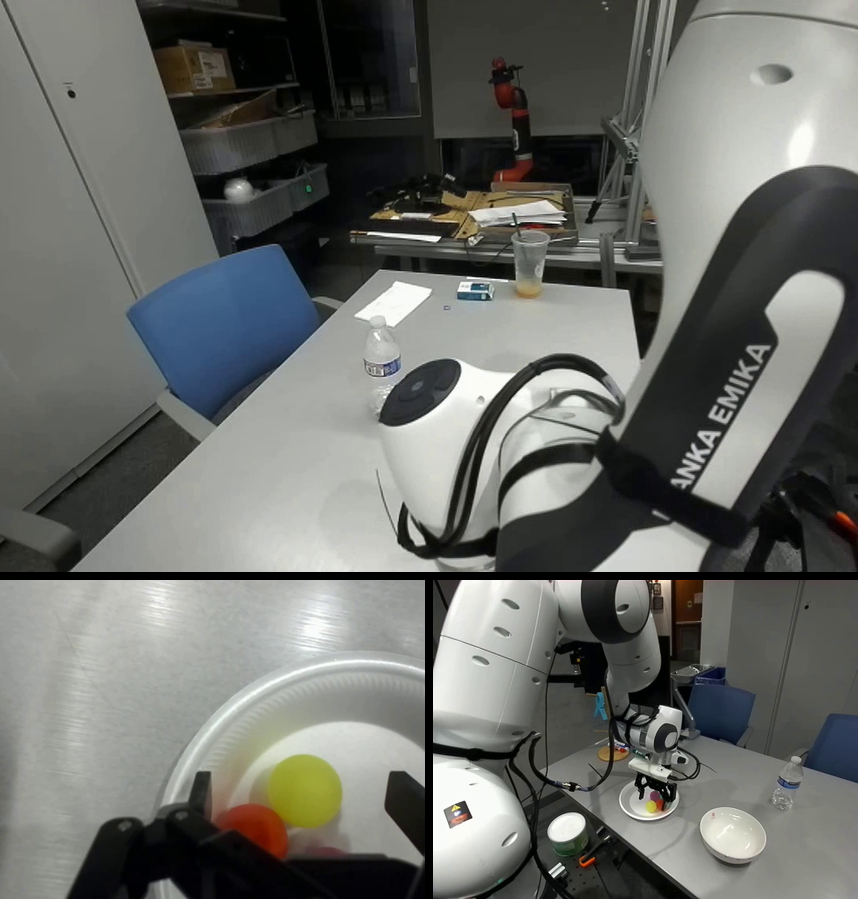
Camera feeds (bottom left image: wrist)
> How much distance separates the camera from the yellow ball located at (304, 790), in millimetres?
163 millimetres
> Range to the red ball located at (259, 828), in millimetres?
158 millimetres
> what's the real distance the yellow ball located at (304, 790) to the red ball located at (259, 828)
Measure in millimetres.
30 millimetres
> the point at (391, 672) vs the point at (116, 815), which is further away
the point at (116, 815)
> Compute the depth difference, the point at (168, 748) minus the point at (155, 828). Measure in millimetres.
80 millimetres
